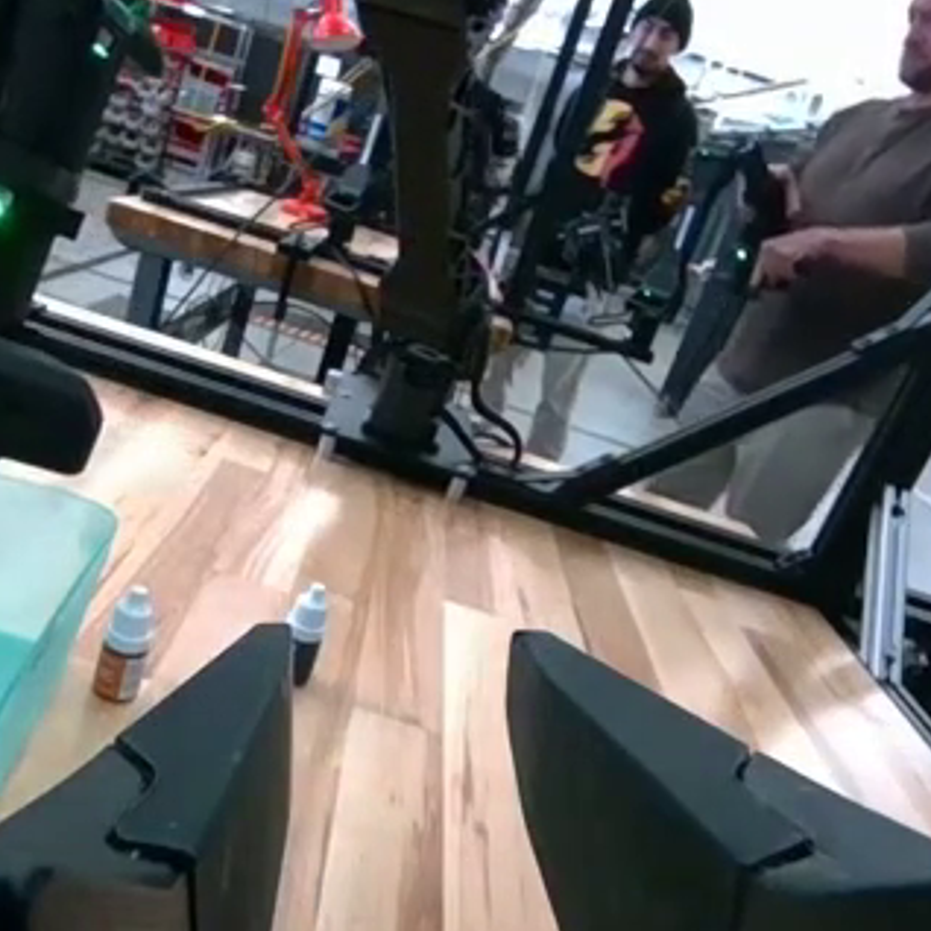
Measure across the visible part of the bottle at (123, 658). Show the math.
Real span ≈ 4.5 cm
Endpoints: (111, 697), (146, 592)
Span in pixels = √((146 − 111)² + (697 − 592)²) = 111 px
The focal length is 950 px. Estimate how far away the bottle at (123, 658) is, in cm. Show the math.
Distance from the camera = focal length × real span / span in pixels = 950 × 4.5 / 111 = 38.5 cm
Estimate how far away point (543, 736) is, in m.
0.093
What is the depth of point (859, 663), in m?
0.677
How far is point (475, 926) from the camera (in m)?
0.329
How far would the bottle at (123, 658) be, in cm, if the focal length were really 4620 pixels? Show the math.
Distance from the camera = focal length × real span / span in pixels = 4620 × 4.5 / 111 = 187.3 cm
